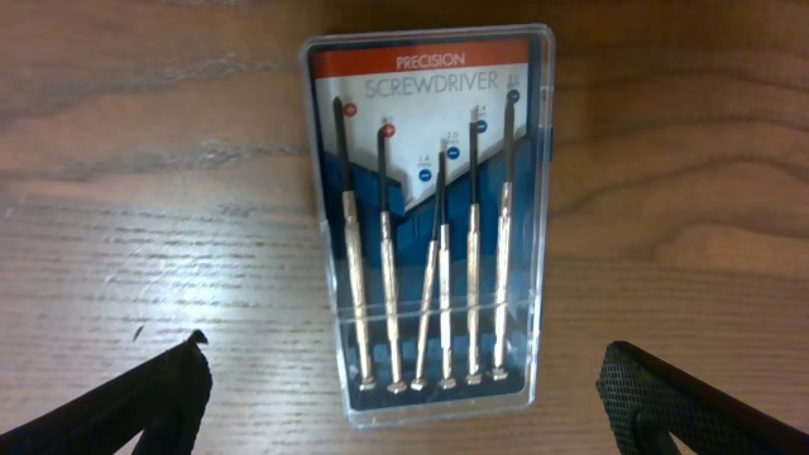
From the end effector fingertips to the case it is 8 cm.
